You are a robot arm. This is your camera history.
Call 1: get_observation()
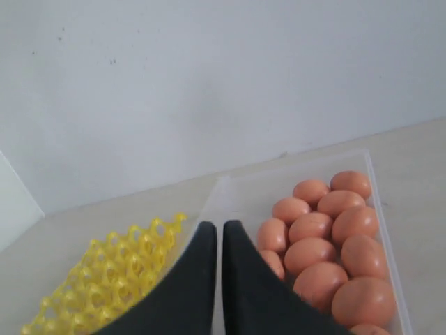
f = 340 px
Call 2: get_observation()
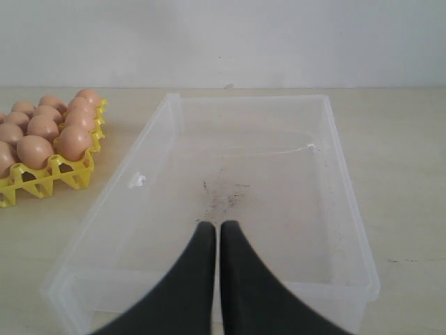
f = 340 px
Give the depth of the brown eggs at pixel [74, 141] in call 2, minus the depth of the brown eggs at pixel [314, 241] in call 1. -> 7.3 cm.
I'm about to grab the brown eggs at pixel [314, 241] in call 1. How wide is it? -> ~3.1 cm.
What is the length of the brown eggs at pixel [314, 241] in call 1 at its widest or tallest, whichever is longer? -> ~5.9 cm.
